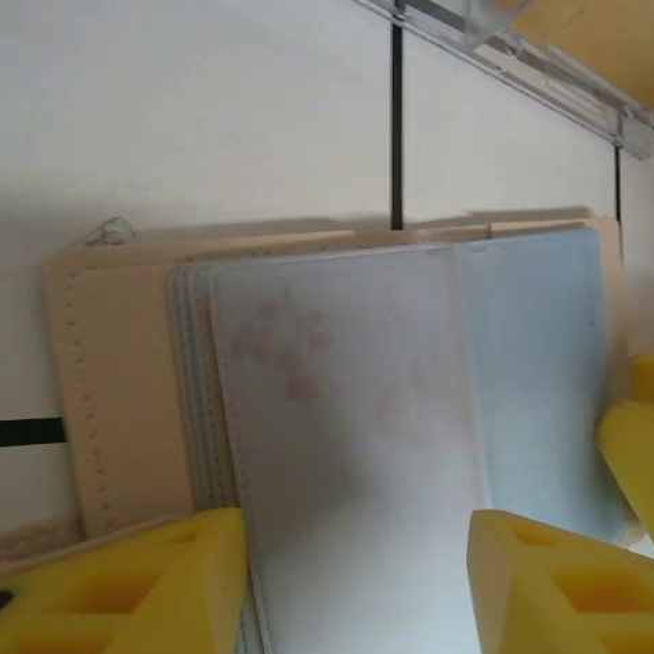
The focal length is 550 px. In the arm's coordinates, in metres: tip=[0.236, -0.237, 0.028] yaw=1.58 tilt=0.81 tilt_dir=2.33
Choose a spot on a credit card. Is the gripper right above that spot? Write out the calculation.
Credit card: pixel (325, 403)
Spot straight below the gripper: (315, 518)
Offset right in the image ≈ 0.002 m
Offset up in the image ≈ 0.022 m
Image right, in the arm's axes = (cos(yaw), sin(yaw)) = (cos(1.58), sin(1.58)) = (-0.009, 1.000)
Image up, in the arm's axes = (-sin(yaw), cos(yaw)) = (-1.000, -0.009)
Move = offset right × image right + offset up × image up = 0.002 × (-0.009, 1.000) + 0.022 × (-1.000, -0.009) = (-0.022, 0.002) m
New position = tip + move = (0.236, -0.237) + (-0.022, 0.002) = (0.214, -0.235) m
Length of the move = √((-0.022)² + 0.002²) = 0.022 m
Lined up (within 0.02 m)? 0.022 ≥ 0.02, so no
